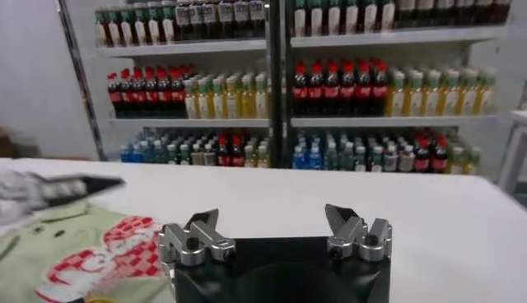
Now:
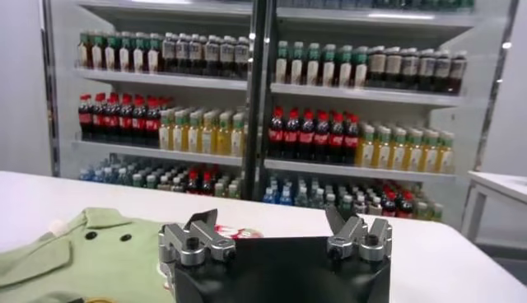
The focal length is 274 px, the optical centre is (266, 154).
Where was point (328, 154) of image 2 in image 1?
[356, 106]
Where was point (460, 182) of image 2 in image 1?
[502, 122]
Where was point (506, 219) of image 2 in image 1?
out of view
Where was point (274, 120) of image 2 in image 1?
[297, 77]
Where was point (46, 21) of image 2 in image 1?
[61, 3]
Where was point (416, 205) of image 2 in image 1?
[451, 150]
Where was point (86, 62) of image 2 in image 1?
[106, 41]
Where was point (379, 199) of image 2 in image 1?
[411, 148]
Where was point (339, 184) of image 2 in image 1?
[369, 135]
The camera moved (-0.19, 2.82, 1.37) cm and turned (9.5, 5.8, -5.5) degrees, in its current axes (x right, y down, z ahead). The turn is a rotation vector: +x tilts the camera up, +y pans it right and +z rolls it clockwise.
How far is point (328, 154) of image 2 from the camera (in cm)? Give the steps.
Same point in image 1: (356, 106)
Lens distortion: small
Without the rotation = (356, 106) rotated by (-9.5, -5.8, 5.5) degrees = (327, 160)
Shift in y = 160 − 154 = 6 px, too small to triangulate
Estimated depth ≈ 131.1 cm
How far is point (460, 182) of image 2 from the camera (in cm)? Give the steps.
Same point in image 1: (502, 122)
Lens distortion: small
Without the rotation = (502, 122) rotated by (-9.5, -5.8, 5.5) degrees = (457, 188)
Shift in y = 188 − 182 = 6 px, too small to triangulate
Estimated depth ≈ 121.0 cm
